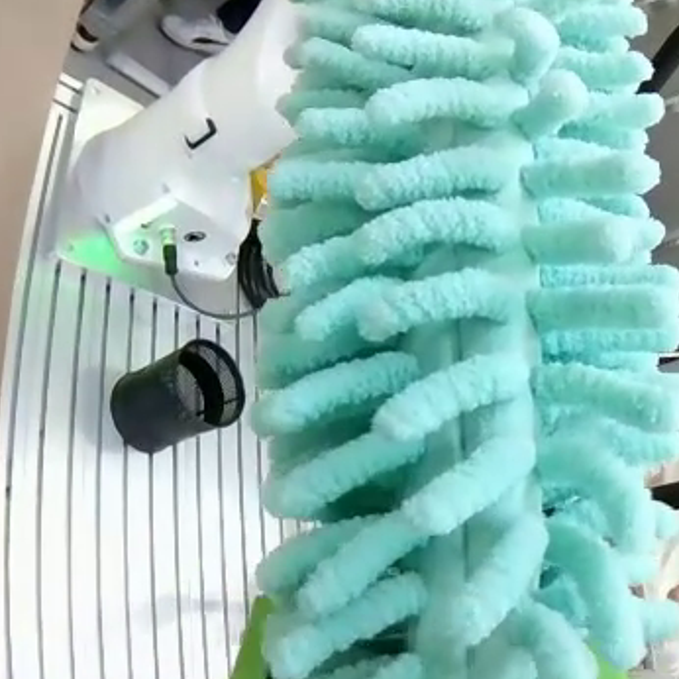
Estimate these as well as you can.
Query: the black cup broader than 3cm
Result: yes
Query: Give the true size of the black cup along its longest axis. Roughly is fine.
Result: It comes to about 12cm.
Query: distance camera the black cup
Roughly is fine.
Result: I'd say 63cm.
